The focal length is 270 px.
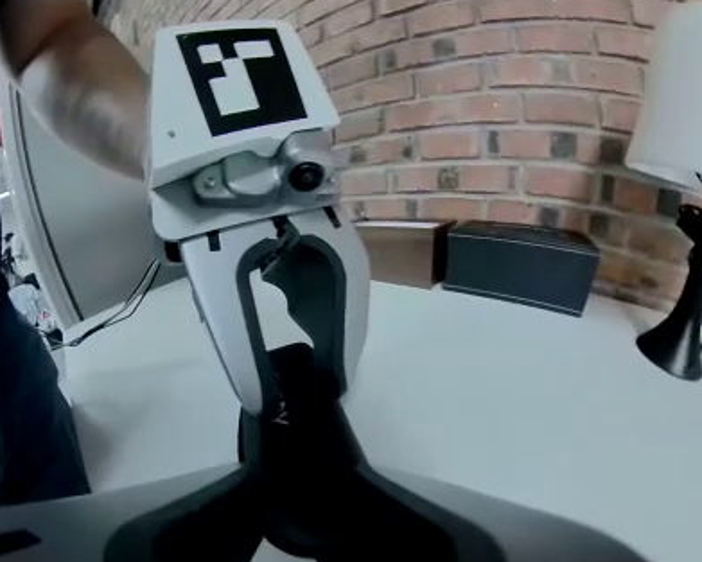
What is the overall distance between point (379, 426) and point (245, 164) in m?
0.20

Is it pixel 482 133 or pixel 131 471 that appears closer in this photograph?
pixel 131 471

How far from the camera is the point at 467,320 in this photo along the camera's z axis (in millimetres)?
341

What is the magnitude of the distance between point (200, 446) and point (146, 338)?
0.934ft

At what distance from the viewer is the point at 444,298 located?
1.342 feet

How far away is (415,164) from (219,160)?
0.49m

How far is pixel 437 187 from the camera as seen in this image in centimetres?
52.1

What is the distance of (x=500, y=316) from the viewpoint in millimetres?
344

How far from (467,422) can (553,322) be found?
23.0 cm

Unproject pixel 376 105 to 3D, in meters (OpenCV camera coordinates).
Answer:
(0.058, -0.361, 0.529)

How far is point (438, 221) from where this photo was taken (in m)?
0.52

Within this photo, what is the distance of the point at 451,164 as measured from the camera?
19.38 inches

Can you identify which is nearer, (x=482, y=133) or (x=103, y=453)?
(x=103, y=453)

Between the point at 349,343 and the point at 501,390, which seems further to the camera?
the point at 501,390

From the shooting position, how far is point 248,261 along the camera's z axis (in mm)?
133

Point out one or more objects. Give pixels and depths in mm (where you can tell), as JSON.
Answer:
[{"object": "black box", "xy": [521, 264], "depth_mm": 358}, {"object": "brown box", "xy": [395, 254], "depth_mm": 460}, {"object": "case", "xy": [300, 462]}]

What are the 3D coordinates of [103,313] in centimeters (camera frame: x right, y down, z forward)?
(-58.9, 5.2, 48.8)

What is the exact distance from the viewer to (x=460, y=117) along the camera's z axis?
17.88 inches
